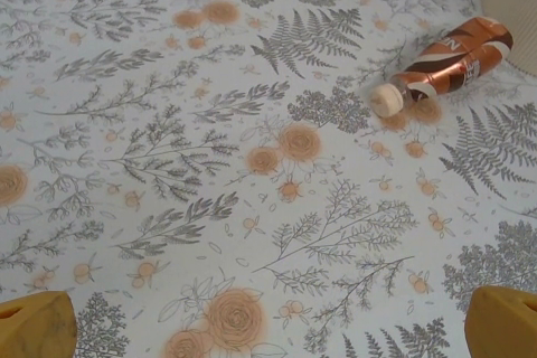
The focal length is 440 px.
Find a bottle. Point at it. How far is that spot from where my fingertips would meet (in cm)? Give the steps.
Where the fingertips would meet: at (270, 311), depth ≈ 9.3 cm
Bottle: at (473, 47), depth ≈ 44.6 cm
Ahead = object depth - fingertip depth = 44.6 - 9.3 = 35.3 cm
Right of the fingertips ≈ 21.5 cm
Down from the fingertips ≈ -13.7 cm
Straight-line distance = √(ahead² + right² + down²) = √(35.3² + 21.5² + (-13.7)²) = 43.5 cm
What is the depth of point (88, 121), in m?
0.408
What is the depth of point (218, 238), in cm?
36.2
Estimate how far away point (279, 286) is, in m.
0.346
